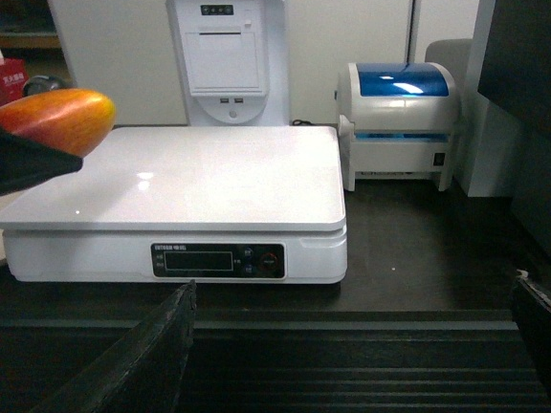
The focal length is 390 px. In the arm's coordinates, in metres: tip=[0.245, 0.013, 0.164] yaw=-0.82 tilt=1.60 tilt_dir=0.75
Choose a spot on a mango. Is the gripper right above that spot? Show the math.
Mango: at (69, 120)
Going straight down, the gripper lands: below the picture
Gap right in the picture ≈ -0.192 m
Gap up in the picture ≈ 0.199 m
Picture right, in the arm's axes = (cos(yaw), sin(yaw)) = (cos(-0.82), sin(-0.82)) = (0.682, -0.731)
Picture up, in the arm's axes = (-sin(yaw), cos(yaw)) = (0.731, 0.682)
Move = gap right × picture right + gap up × picture up = -0.192 × (0.682, -0.731) + 0.199 × (0.731, 0.682) = (0.015, 0.276) m
Goal = tip + move = (0.245, 0.013) + (0.015, 0.276) = (0.260, 0.289) m
Length of the move = √(0.015² + 0.276²) = 0.276 m
Lined up (within 0.02 m)? 0.276 ≥ 0.02, so no
